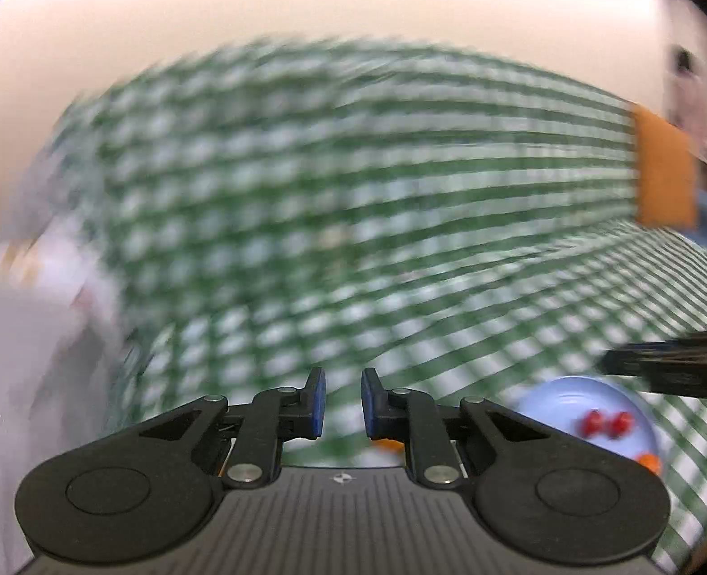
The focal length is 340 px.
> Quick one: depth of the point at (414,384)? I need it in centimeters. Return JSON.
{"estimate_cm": 38.4}
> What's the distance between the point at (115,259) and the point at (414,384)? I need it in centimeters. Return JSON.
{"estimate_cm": 44.6}
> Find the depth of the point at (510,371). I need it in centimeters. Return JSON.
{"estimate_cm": 38.6}
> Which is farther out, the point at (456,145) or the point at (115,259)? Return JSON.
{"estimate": "point at (456,145)"}
